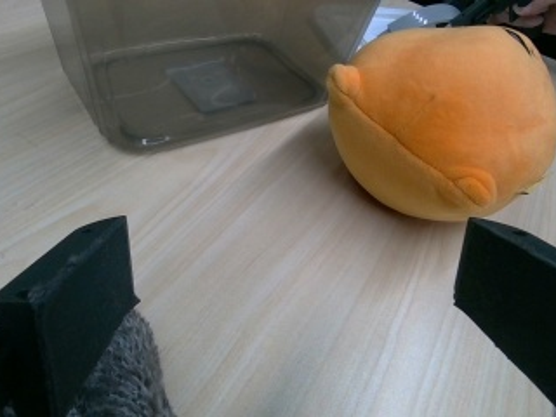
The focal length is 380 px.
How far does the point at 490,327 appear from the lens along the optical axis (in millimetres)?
88

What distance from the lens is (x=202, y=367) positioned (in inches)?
6.55

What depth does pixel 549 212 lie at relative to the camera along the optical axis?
28.9cm

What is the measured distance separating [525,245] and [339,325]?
0.127 m

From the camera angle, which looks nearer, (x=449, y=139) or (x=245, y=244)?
(x=449, y=139)

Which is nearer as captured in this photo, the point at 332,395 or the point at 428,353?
the point at 332,395

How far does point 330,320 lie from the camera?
0.639 ft

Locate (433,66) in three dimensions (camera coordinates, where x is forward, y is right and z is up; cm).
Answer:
(19.5, 7.9, 7.2)

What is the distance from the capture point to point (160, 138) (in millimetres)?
248

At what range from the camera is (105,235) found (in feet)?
0.257

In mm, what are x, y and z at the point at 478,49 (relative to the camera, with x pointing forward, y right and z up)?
(199, 104, 82)

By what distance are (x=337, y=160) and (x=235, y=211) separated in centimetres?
9.4

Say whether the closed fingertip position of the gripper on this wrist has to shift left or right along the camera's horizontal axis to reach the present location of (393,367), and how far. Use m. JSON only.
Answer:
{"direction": "right", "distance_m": 0.052}

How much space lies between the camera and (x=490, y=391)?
0.188 meters

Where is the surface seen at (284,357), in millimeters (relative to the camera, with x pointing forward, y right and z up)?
(177, 3, -70)

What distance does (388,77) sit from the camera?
0.664 ft

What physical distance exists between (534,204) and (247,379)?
0.254 m

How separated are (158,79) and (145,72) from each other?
0.015 metres

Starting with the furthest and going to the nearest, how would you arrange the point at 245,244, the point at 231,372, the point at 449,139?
the point at 245,244
the point at 449,139
the point at 231,372

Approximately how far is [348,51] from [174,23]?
150 millimetres

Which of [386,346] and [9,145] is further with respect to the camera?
[9,145]

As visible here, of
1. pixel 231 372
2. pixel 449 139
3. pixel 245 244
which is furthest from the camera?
pixel 245 244

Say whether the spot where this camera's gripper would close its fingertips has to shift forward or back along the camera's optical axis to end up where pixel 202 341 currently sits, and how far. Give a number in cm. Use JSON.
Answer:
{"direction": "forward", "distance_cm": 6.0}

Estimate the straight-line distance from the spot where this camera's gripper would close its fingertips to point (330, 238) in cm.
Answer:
12.0

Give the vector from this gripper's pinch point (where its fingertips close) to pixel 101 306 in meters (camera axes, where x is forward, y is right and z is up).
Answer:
(-0.038, -0.041, -0.013)

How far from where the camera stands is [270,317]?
0.189m

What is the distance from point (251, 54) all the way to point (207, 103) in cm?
9.3
